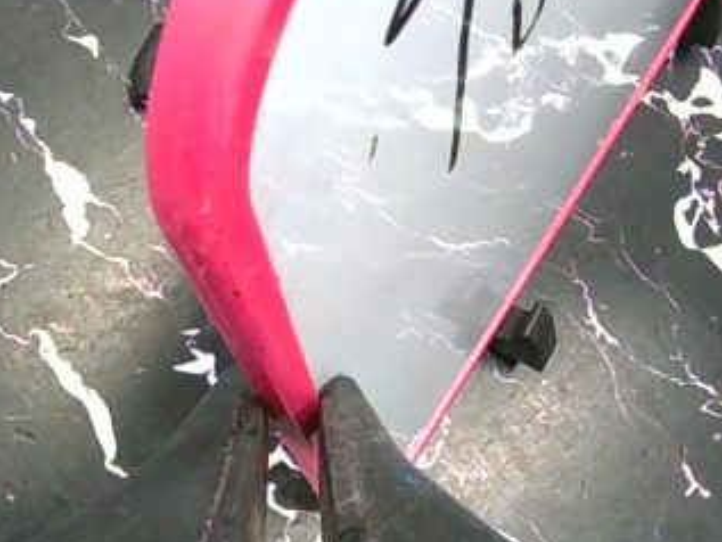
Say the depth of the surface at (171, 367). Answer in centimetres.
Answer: That's 31.9 centimetres.
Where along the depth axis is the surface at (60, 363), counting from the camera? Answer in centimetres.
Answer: Estimated at 30.9 centimetres.
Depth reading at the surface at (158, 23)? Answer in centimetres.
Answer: Its depth is about 33.2 centimetres.
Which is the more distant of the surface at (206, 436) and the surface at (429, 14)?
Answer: The surface at (206, 436) is further.
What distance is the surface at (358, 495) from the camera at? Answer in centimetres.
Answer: I'd estimate 9.5 centimetres.
